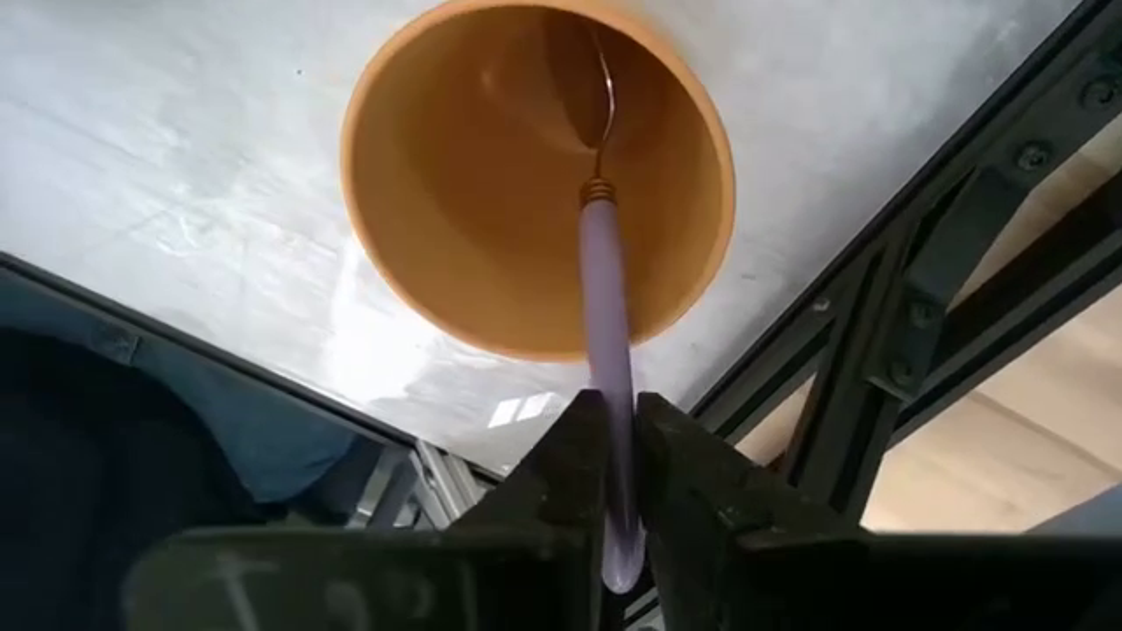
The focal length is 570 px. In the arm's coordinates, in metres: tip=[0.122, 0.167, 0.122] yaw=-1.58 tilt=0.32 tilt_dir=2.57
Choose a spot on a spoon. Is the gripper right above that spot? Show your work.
Spoon: at (602, 333)
Where the gripper would land: (624, 417)
Gap right in the image: about -0.005 m
Gap up in the image: about 0.017 m
Image right, in the arm's axes = (cos(yaw), sin(yaw)) = (cos(-1.58), sin(-1.58)) = (-0.009, -1.000)
Image up, in the arm's axes = (-sin(yaw), cos(yaw)) = (1.000, -0.009)
Move = gap right * image right + gap up * image up = -0.005 * (-0.009, -1.000) + 0.017 * (1.000, -0.009) = (0.017, 0.005) m
Goal = tip + move = (0.122, 0.167) + (0.017, 0.005) = (0.139, 0.172) m
Length of the move = sqrt(0.017^2 + 0.005^2) = 0.018 m
Lined up (within 0.02 m)? 0.018 < 0.02, so yes
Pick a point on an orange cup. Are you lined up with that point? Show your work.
Orange cup: at (447, 193)
Where the gripper would land: (624, 417)
Gap right in the image: about -0.052 m
Gap up in the image: about 0.020 m
Image right, in the arm's axes = (cos(yaw), sin(yaw)) = (cos(-1.58), sin(-1.58)) = (-0.009, -1.000)
Image up, in the arm's axes = (-sin(yaw), cos(yaw)) = (1.000, -0.009)
Move = gap right * image right + gap up * image up = -0.052 * (-0.009, -1.000) + 0.020 * (1.000, -0.009) = (0.020, 0.052) m
Goal = tip + move = (0.122, 0.167) + (0.020, 0.052) = (0.142, 0.219) m
Length of the move = sqrt(0.020^2 + 0.052^2) = 0.056 m
Lined up (within 0.02 m)? 0.056 >= 0.02, so no
